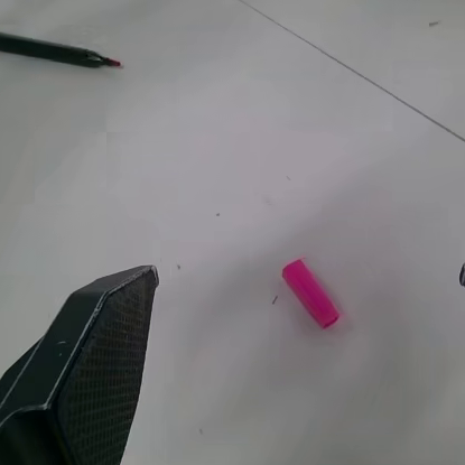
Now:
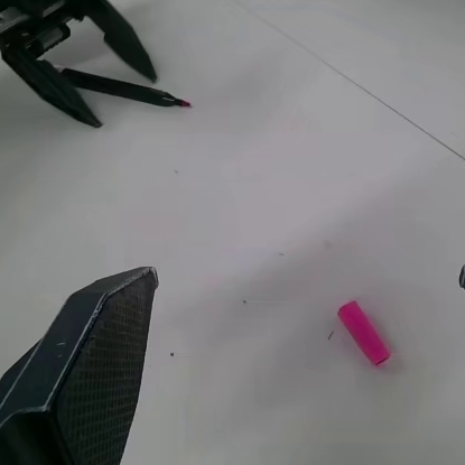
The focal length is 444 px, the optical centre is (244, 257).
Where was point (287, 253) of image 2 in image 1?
[226, 214]
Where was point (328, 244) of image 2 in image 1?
[272, 203]
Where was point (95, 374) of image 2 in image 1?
on the gripper
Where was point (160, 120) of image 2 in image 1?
[87, 81]
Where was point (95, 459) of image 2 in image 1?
on the gripper
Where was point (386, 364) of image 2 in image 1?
[334, 326]
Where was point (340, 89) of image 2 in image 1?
[283, 42]
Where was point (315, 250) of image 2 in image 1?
[257, 209]
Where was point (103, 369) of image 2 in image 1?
on the gripper
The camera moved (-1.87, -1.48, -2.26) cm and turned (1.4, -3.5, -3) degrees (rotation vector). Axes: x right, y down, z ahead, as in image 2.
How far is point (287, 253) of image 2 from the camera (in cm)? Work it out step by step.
Match in image 1: (226, 214)
Lens distortion: small
Corrected for the turn = (226, 214) rotated by (-1.4, 3.5, 3) degrees = (255, 225)
Parallax in x = 255 − 287 = -32 px
Pixels from centre = 255 − 244 = 11 px
Depth = (focal length × move right − pixels from centre × move ahead) ÷ parallax = (444 × (-1.87) − 11 × (-2.26)) ÷ (-32) = (-830.28 − (-24.86)) ÷ (-32) = -805.42 ÷ (-32) = 25.2 cm
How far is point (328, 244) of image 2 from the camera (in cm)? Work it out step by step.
Match in image 1: (272, 203)
Lens distortion: small
Corrected for the turn = (272, 203) rotated by (-1.4, 3.5, 3) degrees = (302, 216)
Parallax in y = 216 − 244 = -28 px
Pixels from centre = 216 − 257 = -41 px
Depth = (focal length × move down − pixels from centre × move ahead) ÷ parallax = (444 × (-1.48) − (-41) × (-2.26)) ÷ (-28) = (-657.12 − 92.66) ÷ (-28) = -749.78 ÷ (-28) = 26.8 cm
